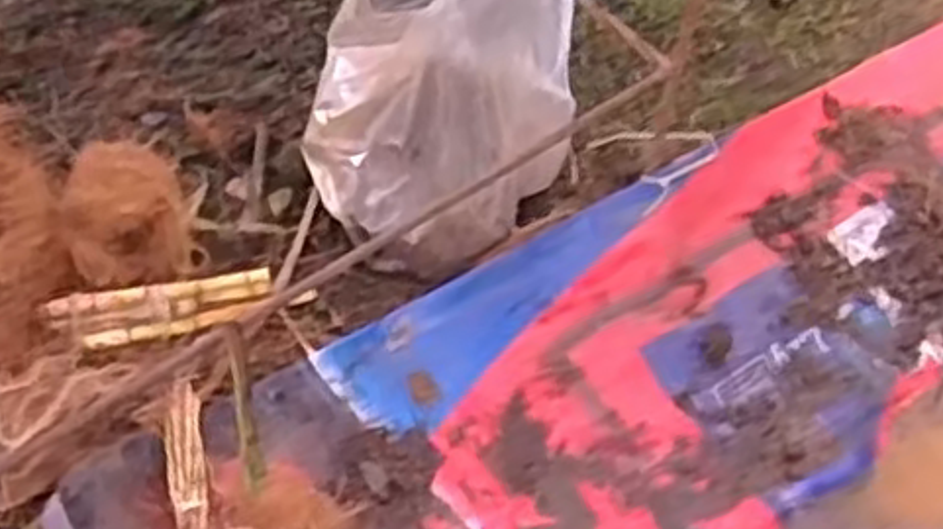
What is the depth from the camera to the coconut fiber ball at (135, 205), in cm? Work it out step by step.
Opposite edges: (126, 139), (126, 287)
Actual span across the view ≈ 10.0 cm
Span in the image = 287 − 139 = 148 px
Focal length ≈ 1220 px
Depth = focal length × actual span / span in the image = 1220 × 10.0 / 148 = 82.4 cm
